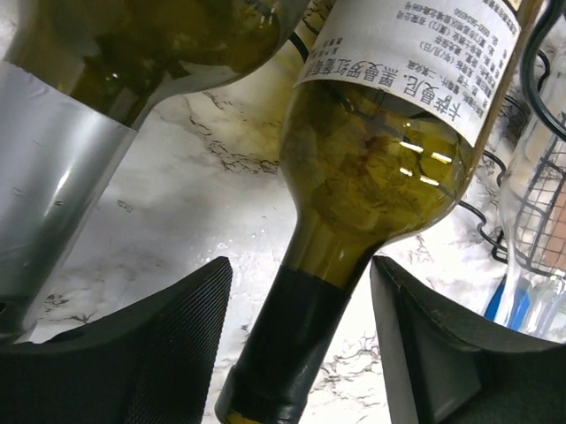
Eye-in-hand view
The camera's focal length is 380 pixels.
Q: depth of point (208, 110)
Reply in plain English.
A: Point (208, 110) lies at roughly 16.2 cm from the camera.
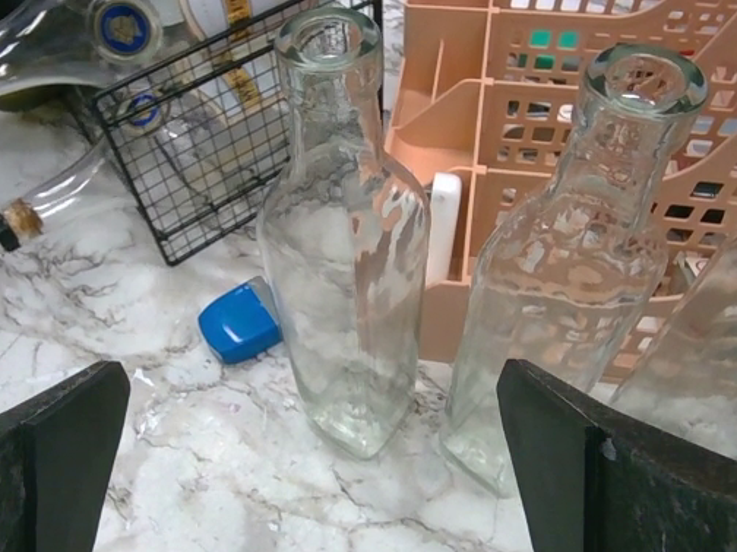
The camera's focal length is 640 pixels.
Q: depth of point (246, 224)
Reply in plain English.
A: Point (246, 224) lies at roughly 47.0 cm from the camera.
